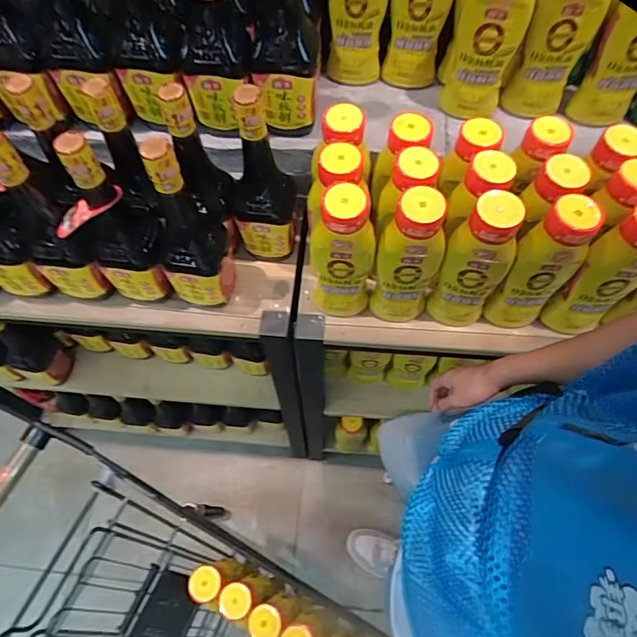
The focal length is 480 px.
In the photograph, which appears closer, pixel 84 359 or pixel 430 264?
pixel 430 264

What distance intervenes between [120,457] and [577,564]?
4.353 ft

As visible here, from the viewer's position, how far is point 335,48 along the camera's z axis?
0.69 metres

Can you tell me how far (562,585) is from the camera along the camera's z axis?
317mm

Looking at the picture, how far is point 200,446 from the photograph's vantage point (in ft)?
4.67

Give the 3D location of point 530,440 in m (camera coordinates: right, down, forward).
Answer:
(0.178, 0.102, 0.398)

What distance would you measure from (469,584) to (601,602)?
0.18 meters

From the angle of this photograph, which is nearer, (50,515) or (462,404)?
(462,404)

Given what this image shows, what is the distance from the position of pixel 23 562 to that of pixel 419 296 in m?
1.35

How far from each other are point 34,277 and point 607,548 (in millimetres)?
700

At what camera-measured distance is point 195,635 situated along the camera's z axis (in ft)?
2.90

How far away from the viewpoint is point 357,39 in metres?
0.67

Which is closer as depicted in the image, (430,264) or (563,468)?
(563,468)

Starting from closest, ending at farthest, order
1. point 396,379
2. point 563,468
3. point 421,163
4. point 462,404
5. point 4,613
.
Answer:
point 563,468
point 421,163
point 462,404
point 396,379
point 4,613

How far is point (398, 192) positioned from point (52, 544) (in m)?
1.38

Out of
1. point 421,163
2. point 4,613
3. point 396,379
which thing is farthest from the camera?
point 4,613

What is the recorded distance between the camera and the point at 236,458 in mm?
1443

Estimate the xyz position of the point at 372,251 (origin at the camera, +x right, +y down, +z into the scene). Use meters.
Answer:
(0.066, -0.082, 0.577)

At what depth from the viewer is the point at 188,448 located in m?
1.45

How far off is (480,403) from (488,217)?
0.884ft

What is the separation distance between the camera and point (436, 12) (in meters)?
0.63

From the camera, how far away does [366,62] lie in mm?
697

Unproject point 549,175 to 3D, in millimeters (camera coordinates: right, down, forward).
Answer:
(261, -162, 537)
